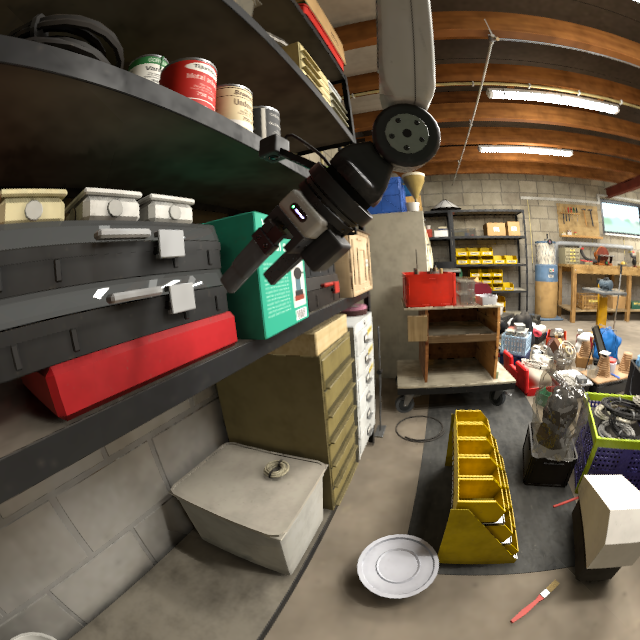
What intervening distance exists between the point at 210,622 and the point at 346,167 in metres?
0.942

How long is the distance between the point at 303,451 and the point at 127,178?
2.884ft

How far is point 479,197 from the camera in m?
4.000

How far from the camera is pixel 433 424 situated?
1.544m

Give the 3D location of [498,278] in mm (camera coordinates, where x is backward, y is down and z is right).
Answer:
(-3987, -657, 2827)

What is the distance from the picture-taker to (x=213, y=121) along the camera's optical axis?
35.5 cm

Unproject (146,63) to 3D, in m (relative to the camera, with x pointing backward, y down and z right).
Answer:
(-0.336, -0.500, -0.338)

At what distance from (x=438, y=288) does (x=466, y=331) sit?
0.356 metres

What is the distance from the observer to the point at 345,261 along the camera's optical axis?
37.82 inches

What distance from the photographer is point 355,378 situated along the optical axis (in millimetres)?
1048

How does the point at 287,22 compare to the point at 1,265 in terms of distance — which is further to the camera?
the point at 287,22

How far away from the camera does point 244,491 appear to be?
2.207 ft

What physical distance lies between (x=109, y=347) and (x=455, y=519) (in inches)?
34.42

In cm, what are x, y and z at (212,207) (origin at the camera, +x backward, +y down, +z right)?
(-90.8, -38.8, -37.1)

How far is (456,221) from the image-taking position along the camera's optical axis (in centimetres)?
423.5

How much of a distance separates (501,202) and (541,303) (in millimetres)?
1757

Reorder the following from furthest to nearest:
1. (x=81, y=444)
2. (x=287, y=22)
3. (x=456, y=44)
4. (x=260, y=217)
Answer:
(x=456, y=44)
(x=287, y=22)
(x=260, y=217)
(x=81, y=444)

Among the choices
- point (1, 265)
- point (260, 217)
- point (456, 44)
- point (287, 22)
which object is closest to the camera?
point (1, 265)

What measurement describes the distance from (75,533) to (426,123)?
97.2 cm

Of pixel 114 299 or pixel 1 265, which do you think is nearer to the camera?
pixel 1 265

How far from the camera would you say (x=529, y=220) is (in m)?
3.733

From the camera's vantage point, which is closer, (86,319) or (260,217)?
(86,319)

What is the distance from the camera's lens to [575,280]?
3123 mm
